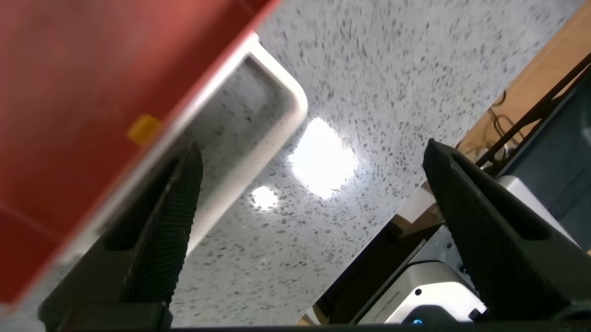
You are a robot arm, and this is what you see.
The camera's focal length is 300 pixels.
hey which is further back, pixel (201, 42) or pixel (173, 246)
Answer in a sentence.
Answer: It would be pixel (201, 42).
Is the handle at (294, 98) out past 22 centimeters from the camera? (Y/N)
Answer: N
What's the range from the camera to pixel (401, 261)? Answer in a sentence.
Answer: That's 31.4 centimeters.
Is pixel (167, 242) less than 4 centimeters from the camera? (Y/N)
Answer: N
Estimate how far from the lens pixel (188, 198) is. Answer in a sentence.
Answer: It's about 11.2 centimeters away.
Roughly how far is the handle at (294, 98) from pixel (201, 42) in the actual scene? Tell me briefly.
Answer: roughly 6.9 centimeters
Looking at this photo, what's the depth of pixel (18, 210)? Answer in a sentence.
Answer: Pixel (18, 210) sits about 17.9 centimeters away.
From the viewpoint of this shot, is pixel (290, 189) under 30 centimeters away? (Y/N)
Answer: Y
